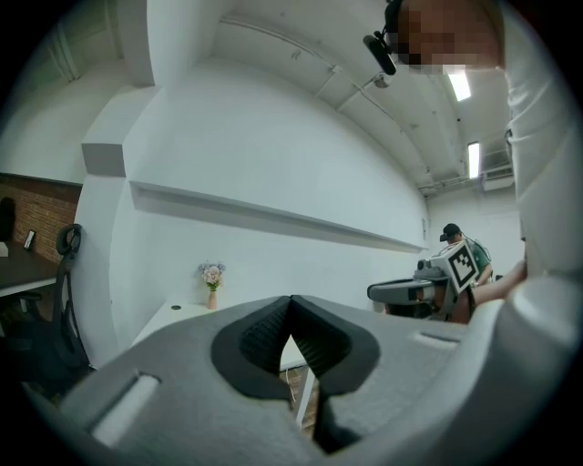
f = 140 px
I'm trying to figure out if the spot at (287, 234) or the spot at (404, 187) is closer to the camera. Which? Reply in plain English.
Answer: Comparing the spot at (287, 234) and the spot at (404, 187), the smaller distance from the camera belongs to the spot at (287, 234).
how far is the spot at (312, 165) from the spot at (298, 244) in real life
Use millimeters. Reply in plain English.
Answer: The real-world distance between the spot at (298, 244) and the spot at (312, 165) is approximately 725 mm.
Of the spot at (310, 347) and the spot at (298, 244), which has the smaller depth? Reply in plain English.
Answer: Between the spot at (310, 347) and the spot at (298, 244), the one that comes first in depth is the spot at (310, 347).
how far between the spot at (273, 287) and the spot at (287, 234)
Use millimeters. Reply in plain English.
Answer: Straight-line distance, the spot at (273, 287) to the spot at (287, 234): 447 mm.
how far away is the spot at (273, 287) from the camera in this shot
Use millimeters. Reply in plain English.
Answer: The depth of the spot at (273, 287) is 1053 mm.
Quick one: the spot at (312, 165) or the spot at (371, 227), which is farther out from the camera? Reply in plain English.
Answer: Of the spot at (371, 227) and the spot at (312, 165), the camera is farther from the spot at (371, 227).
